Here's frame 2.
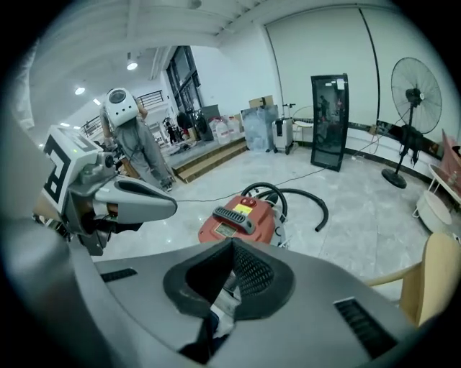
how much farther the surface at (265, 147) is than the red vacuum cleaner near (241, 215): 159 centimeters
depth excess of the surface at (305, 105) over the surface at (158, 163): 23 centimeters
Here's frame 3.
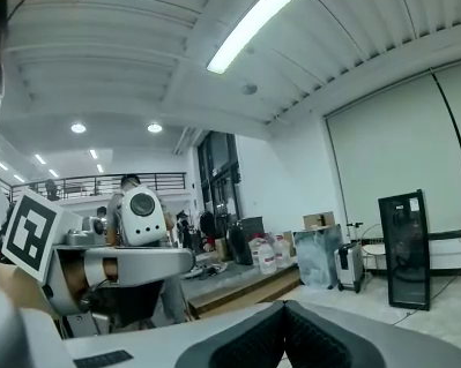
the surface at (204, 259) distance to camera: 444 centimeters
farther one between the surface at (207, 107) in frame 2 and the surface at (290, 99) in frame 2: The surface at (207, 107) in frame 2
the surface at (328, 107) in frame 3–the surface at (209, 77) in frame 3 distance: 177 centimeters
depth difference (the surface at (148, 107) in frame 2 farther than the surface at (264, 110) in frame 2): 291 centimeters
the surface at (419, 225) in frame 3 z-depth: 78 centimeters
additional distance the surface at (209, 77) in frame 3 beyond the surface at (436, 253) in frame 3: 132 centimeters
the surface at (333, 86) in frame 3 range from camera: 217 centimeters
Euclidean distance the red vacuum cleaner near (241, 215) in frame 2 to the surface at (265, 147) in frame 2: 186 centimeters
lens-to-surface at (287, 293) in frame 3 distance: 193 centimeters
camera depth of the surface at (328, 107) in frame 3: 236 centimeters
